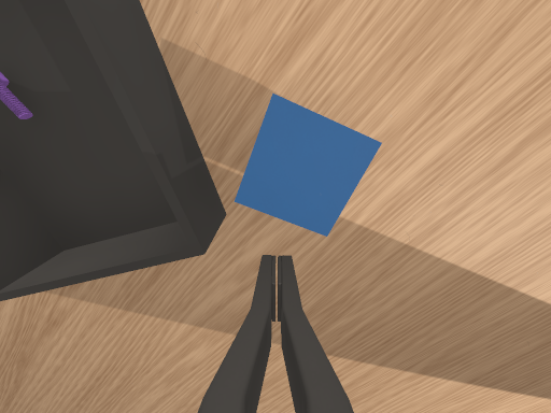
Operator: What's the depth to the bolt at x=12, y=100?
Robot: 4.2 inches or so.
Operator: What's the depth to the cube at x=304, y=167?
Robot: 3.3 inches or so.
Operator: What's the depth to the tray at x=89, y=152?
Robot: 4.8 inches or so.
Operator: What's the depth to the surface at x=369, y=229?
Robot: 5.6 inches or so.
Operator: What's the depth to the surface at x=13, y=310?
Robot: 7.1 inches or so.
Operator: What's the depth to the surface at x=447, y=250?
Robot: 5.8 inches or so.
